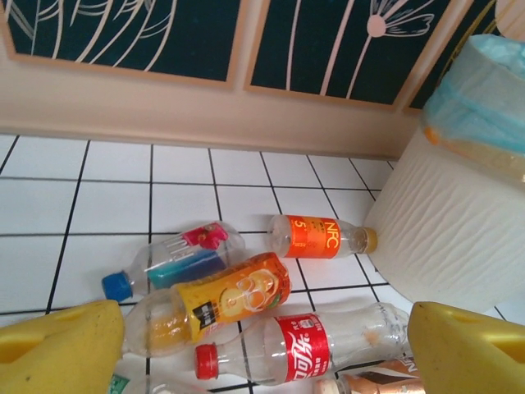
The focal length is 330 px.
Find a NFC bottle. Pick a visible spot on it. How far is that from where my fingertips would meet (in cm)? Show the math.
Where the fingertips would meet: pixel (265, 317), depth ~ 9.4 cm
NFC bottle: pixel (316, 236), depth ~ 42.7 cm
Forward = object depth - fingertip depth = 42.7 - 9.4 = 33.3 cm
Right of the fingertips ~ 7.1 cm
Down from the fingertips ~ 1.6 cm
Total distance = sqrt(forward**2 + right**2 + down**2) = sqrt(33.3**2 + 7.1**2 + 1.6**2) = 34.1 cm
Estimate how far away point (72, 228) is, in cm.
40.9
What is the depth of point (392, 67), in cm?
60.8
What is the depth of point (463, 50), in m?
0.352
